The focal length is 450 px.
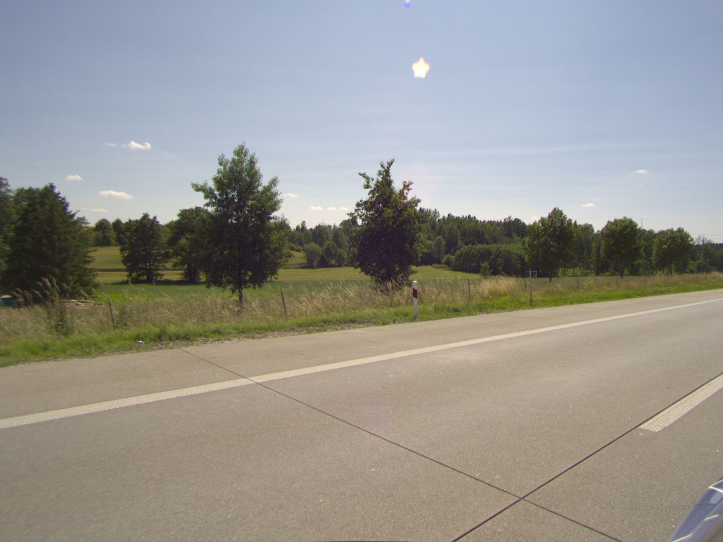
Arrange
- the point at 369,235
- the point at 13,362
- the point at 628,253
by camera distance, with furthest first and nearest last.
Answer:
the point at 628,253 > the point at 369,235 > the point at 13,362

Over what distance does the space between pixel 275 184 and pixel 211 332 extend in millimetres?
14686

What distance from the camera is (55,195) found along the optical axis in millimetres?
69905

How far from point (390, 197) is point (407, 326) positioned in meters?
19.0

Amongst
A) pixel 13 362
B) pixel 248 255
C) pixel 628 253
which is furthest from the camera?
pixel 628 253

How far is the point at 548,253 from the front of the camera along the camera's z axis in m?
43.3

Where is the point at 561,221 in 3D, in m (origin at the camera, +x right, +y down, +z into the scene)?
(19.17, -4.58, 42.75)

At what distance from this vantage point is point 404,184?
94.5 ft

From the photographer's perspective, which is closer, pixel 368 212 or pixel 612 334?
pixel 612 334

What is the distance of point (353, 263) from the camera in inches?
1153

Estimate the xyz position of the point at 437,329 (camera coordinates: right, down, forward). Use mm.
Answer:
(1783, 1325, 10489)

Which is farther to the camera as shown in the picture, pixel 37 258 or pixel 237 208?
pixel 37 258

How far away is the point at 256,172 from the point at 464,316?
14.4 meters

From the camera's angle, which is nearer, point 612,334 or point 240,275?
point 612,334

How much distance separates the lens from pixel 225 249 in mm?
22150

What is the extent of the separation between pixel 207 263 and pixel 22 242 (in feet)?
183

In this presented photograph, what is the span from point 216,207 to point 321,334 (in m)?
15.0

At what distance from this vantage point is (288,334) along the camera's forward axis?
33.2 ft

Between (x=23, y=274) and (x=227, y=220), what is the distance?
51.5m

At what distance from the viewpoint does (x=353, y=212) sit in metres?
29.6

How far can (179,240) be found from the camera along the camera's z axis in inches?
874

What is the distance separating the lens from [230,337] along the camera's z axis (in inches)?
373

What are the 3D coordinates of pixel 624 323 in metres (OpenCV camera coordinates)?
(6.86, 1.32, 11.68)
